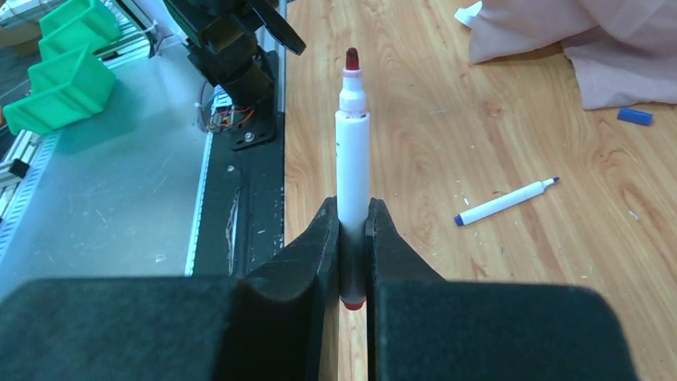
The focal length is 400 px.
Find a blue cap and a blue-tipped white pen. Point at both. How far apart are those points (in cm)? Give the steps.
Blue cap: at (633, 116), depth ~ 40.9 cm
Blue-tipped white pen: at (529, 191), depth ~ 39.6 cm
Difference in the image plane ~ 13.7 cm
Depth difference = 40.9 - 39.6 = 1.3 cm
Total distance = sqrt(difference in the image plane**2 + depth difference**2) = sqrt(13.7**2 + 1.3**2) = 13.8 cm
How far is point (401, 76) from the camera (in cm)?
55.7
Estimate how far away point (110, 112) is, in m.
0.735
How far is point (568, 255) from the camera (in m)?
0.359
